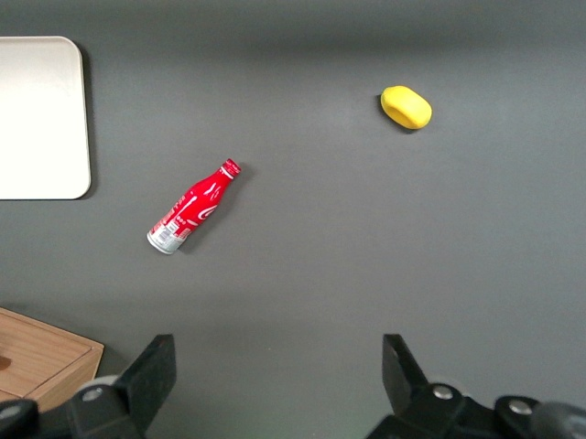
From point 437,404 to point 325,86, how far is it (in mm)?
566

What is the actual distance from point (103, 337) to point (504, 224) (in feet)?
2.43

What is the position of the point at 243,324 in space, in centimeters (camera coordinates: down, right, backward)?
(18.6, -9.6, -62.9)

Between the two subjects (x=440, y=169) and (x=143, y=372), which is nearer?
(x=143, y=372)

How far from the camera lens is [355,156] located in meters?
0.60

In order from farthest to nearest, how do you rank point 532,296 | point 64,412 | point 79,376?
point 532,296 → point 79,376 → point 64,412

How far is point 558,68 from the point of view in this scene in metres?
0.58

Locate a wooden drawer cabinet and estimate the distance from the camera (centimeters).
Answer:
(37, 367), 53.3 centimeters

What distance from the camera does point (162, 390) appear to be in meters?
0.13

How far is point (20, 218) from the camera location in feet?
2.02

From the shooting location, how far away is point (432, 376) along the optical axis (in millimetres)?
633

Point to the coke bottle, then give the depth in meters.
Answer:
[193,208], 0.560 meters

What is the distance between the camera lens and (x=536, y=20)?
570 millimetres

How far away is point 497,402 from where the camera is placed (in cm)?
9.2

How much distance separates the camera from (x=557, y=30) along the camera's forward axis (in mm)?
571

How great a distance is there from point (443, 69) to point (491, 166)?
183 mm

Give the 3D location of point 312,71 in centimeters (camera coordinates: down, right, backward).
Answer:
(-24.7, 2.6, -58.5)

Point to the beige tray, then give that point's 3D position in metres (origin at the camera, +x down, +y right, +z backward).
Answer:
(41, 120), at (-0.172, -0.438, -0.599)

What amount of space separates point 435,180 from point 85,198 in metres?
0.61

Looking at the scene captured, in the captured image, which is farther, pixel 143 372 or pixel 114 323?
pixel 114 323
